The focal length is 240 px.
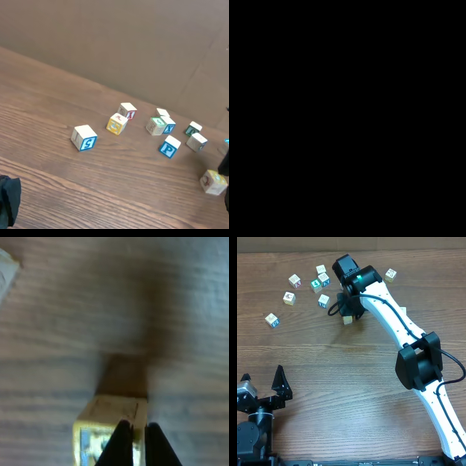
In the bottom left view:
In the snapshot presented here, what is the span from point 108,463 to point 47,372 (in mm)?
81

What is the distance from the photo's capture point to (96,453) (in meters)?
0.104

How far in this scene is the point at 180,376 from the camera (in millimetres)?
121

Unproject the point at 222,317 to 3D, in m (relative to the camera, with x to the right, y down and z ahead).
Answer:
(0.052, -0.017, 0.111)

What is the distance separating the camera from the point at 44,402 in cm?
13.9

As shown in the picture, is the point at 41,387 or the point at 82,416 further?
the point at 41,387

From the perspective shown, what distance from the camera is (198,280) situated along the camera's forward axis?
0.110m

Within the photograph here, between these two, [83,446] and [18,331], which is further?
[18,331]

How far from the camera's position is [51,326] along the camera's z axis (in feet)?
0.424

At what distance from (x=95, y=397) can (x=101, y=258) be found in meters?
0.069

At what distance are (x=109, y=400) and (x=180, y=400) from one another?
1.43 inches

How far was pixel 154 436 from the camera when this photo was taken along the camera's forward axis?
0.078m

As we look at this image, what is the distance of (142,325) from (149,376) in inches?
1.04

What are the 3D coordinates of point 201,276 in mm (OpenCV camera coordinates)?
(41, -36, 109)

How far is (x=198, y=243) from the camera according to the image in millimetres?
106

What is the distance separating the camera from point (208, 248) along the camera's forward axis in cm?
10.6

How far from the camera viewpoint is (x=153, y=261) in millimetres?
112

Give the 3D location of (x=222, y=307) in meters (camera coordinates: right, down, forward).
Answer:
(0.052, -0.021, 0.110)

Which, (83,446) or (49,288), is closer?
(83,446)
